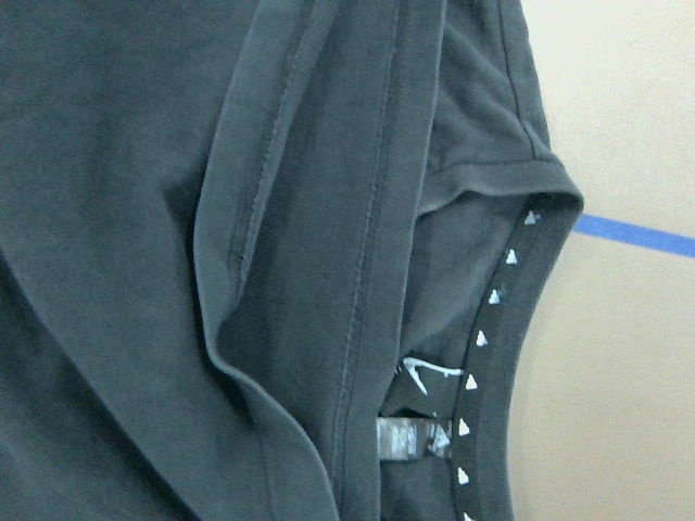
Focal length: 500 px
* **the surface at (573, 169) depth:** 25 cm
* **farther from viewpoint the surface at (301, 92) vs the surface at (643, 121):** The surface at (643, 121)
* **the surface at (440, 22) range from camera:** 22 cm
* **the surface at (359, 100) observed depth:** 22 cm
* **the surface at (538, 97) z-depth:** 24 cm
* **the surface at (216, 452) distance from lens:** 20 cm
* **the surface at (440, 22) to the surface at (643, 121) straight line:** 12 cm
